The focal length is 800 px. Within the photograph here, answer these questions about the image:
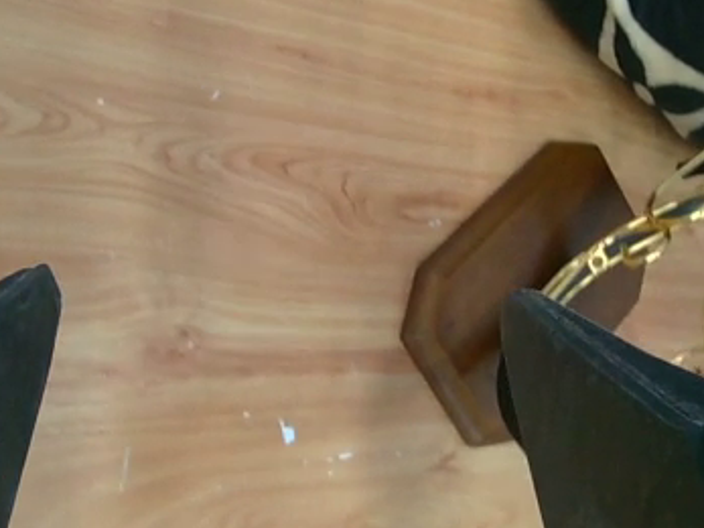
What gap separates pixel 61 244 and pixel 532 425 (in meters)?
0.30

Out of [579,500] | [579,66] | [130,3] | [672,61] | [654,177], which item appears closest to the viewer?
[579,500]

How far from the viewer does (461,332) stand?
0.50m

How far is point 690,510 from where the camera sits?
8.5cm

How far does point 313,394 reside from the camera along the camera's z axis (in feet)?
1.51

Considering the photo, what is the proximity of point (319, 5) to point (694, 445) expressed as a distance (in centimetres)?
41.9

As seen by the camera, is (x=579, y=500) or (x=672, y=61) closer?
(x=579, y=500)

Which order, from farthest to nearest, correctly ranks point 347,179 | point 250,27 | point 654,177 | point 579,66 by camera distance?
point 654,177
point 579,66
point 347,179
point 250,27

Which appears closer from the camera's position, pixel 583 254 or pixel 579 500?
pixel 579 500

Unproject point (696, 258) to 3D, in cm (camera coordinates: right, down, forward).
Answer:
(27.5, -0.5, 66.2)

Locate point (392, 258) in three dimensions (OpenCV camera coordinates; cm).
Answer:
(2.4, -0.4, 49.2)

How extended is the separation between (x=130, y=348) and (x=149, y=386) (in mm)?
23

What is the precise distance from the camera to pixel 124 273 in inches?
15.65

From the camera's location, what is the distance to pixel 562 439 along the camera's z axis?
0.397ft

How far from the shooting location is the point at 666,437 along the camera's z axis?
0.09m

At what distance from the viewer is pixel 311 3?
0.46 meters

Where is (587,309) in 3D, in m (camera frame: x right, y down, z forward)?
(0.161, 0.030, 0.566)

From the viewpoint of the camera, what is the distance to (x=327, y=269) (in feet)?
1.53

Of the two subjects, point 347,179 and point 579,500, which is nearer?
point 579,500

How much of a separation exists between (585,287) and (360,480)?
0.676 feet

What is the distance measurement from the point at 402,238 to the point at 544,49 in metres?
0.19

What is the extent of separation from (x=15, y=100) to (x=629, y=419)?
0.34 meters

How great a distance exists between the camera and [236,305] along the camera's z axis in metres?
0.43
